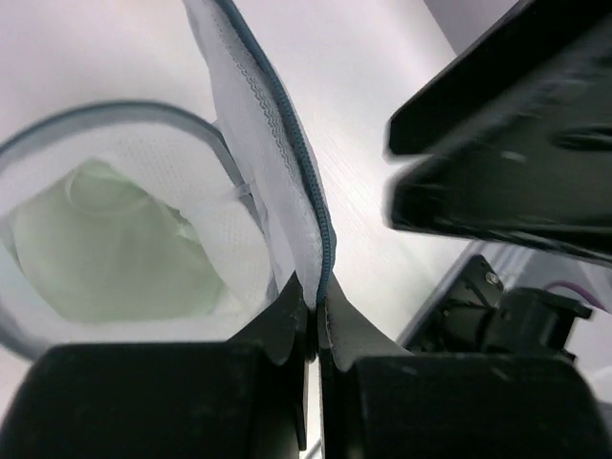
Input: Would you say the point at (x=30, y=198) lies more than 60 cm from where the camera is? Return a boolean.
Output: false
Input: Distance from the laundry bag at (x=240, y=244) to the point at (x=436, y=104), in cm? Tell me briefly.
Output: Around 26.9 cm.
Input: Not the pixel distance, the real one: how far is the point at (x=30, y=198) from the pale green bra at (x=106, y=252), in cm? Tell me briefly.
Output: That's roughly 6.7 cm.
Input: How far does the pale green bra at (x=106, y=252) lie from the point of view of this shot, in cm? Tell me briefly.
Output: Approximately 30.0 cm.
